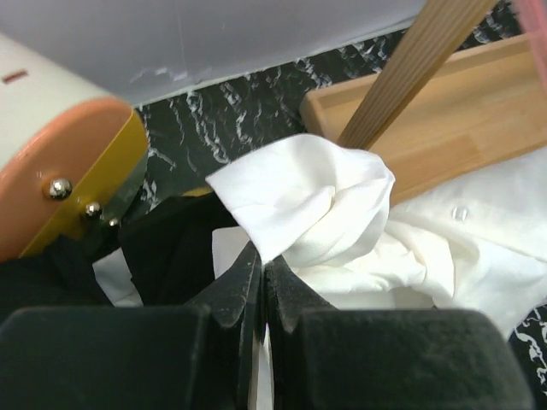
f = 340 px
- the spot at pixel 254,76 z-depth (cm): 59
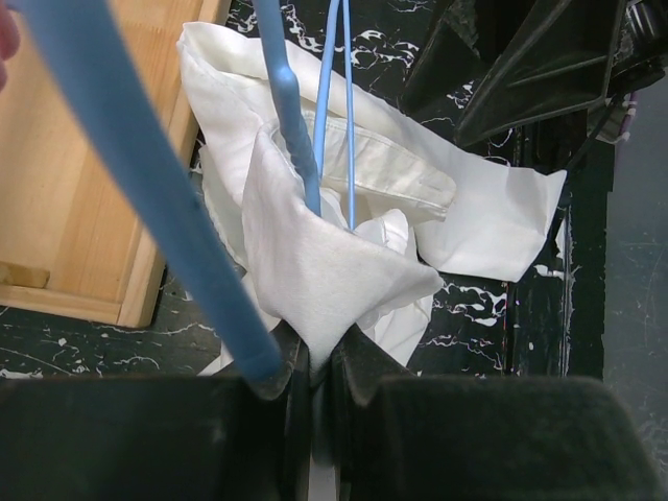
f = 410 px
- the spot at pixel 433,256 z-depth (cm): 44
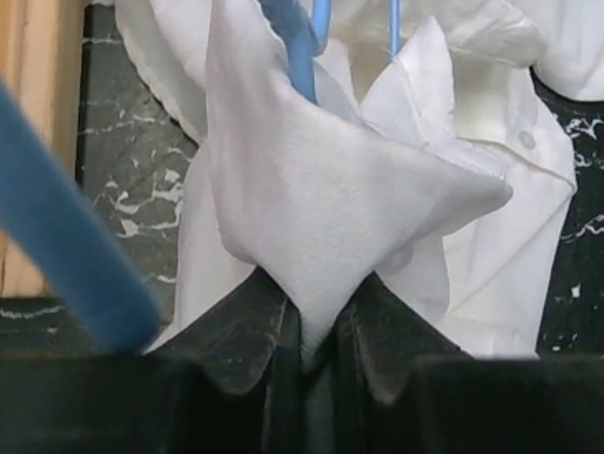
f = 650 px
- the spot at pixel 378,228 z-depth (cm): 10
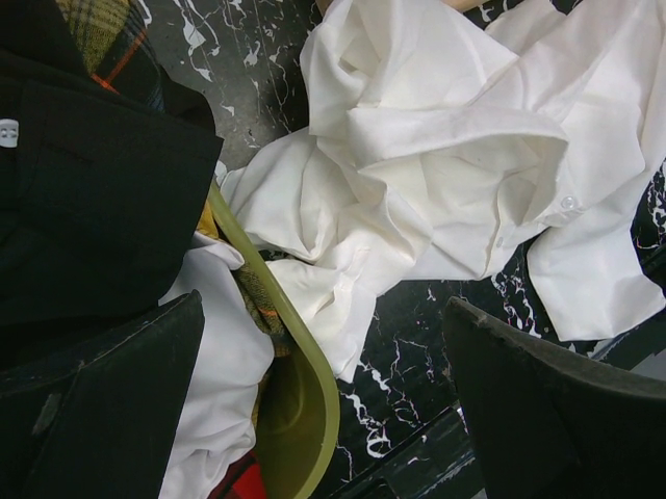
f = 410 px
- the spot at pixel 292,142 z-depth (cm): 34
